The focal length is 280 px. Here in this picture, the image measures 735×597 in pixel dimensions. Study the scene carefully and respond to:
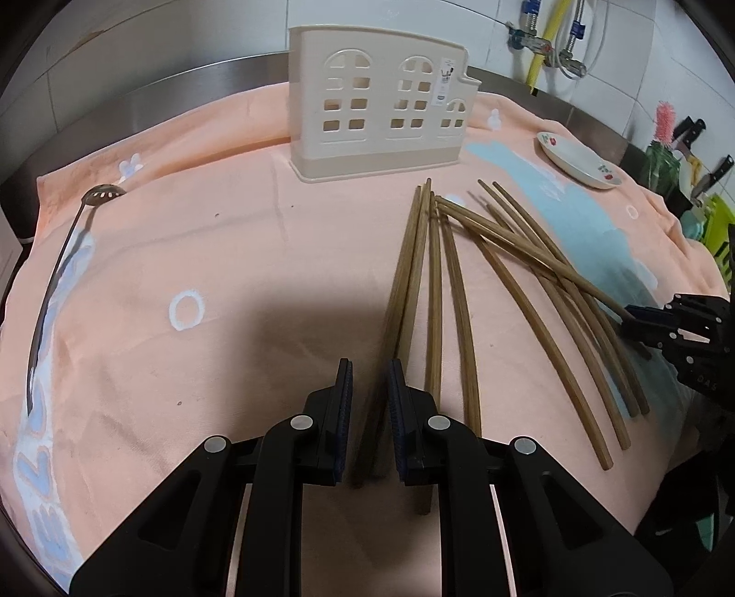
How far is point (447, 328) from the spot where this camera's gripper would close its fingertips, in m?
0.053

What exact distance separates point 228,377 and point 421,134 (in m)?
0.259

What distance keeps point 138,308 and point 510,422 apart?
0.737 feet

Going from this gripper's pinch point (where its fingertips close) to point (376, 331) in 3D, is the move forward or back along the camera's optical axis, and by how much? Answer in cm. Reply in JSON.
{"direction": "forward", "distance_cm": 1.8}

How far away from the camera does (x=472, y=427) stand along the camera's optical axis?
0.120 metres

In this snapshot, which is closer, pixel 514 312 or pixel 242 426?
pixel 242 426

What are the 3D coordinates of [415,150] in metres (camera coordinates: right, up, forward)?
(0.044, 0.146, 0.253)

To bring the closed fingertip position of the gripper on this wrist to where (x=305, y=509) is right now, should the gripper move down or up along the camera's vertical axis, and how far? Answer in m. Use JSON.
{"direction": "down", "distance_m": 0.053}

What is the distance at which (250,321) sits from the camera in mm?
144

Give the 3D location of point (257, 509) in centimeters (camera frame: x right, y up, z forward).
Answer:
(-2.5, -4.8, 4.6)

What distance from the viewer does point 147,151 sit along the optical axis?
0.219 m

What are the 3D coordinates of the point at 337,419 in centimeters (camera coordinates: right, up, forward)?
(-1.0, -3.8, 8.3)

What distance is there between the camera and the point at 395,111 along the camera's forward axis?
8.22 inches

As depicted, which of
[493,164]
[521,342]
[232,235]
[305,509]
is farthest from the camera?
[493,164]

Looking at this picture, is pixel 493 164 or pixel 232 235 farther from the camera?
pixel 493 164

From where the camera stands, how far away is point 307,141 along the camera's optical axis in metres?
0.207

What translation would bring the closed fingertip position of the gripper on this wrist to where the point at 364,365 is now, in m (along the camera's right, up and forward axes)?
(-0.003, 0.001, 0.006)

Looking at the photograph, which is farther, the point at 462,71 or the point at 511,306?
the point at 462,71

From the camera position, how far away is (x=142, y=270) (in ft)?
0.488

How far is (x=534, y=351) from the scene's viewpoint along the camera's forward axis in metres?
0.150

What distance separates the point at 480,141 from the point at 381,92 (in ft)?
0.841

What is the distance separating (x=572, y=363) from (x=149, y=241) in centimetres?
31.6

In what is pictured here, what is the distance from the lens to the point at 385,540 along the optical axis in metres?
0.085

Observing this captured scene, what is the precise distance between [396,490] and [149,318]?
0.539 feet

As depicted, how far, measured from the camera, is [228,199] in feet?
0.684

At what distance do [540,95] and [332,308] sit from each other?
0.595m

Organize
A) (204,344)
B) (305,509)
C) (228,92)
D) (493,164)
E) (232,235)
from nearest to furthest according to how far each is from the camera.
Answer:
(305,509), (204,344), (232,235), (228,92), (493,164)
